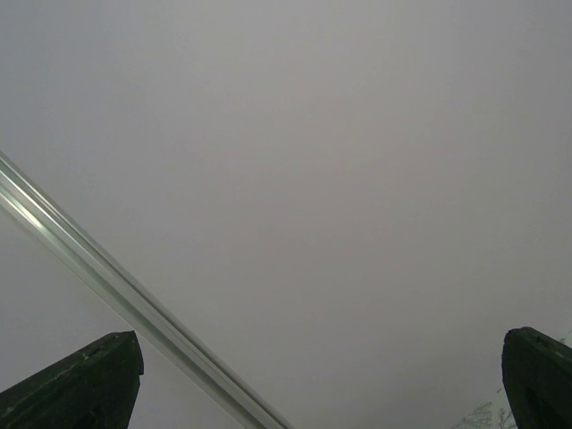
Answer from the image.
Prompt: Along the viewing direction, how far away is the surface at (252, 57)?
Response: 44.7 centimeters

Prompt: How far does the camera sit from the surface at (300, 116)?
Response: 46.0 centimeters

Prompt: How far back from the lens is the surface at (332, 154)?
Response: 46.8 centimeters

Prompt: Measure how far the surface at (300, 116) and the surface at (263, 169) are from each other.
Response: 7.7 centimeters

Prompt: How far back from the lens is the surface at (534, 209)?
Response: 48.4 centimeters

